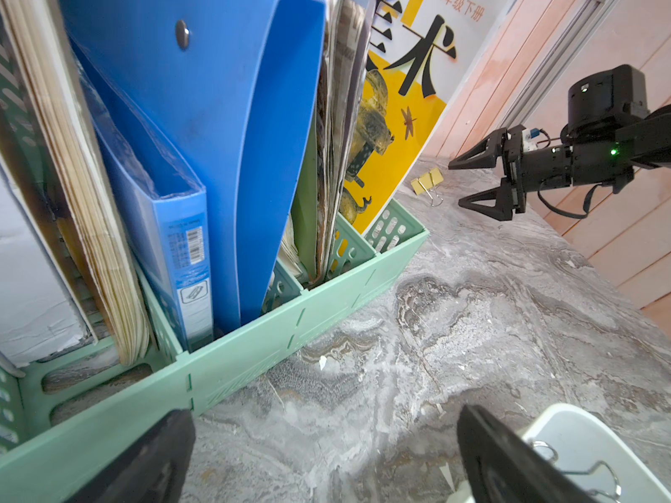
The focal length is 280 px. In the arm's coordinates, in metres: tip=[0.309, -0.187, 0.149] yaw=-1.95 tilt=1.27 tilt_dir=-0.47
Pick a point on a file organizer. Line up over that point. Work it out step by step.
File organizer: at (54, 458)
Spot straight below the gripper: (267, 486)
Offset right in the picture ≈ -0.099 m
Offset up in the picture ≈ -0.004 m
Picture right, in the arm's axes = (cos(yaw), sin(yaw)) = (cos(-1.95), sin(-1.95)) = (-0.370, -0.929)
Picture up, in the arm's axes = (-sin(yaw), cos(yaw)) = (0.929, -0.370)
Move = offset right * picture right + offset up * picture up = -0.099 * (-0.370, -0.929) + (-0.004) * (0.929, -0.370) = (0.033, 0.093) m
Target = tip + move = (0.309, -0.187) + (0.033, 0.093) = (0.342, -0.094) m
Distance to move = sqrt(0.033^2 + 0.093^2) = 0.099 m
Already lined up (within 0.02 m)? 0.099 >= 0.02, so no
